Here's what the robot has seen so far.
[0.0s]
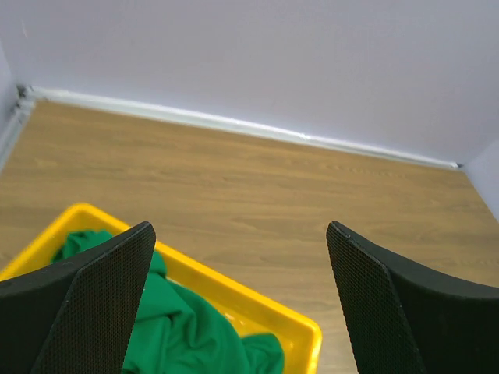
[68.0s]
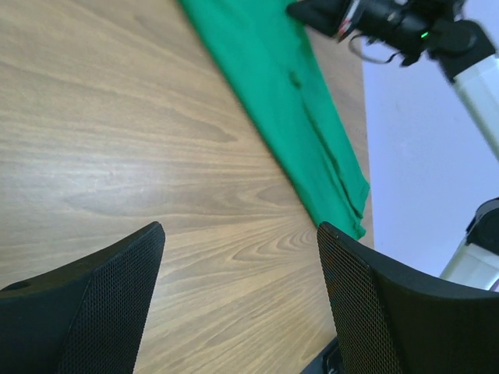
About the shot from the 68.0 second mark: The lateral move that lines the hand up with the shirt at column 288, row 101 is 6.0 cm right.
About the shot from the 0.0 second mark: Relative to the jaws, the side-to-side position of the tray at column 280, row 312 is 4.4 cm right.
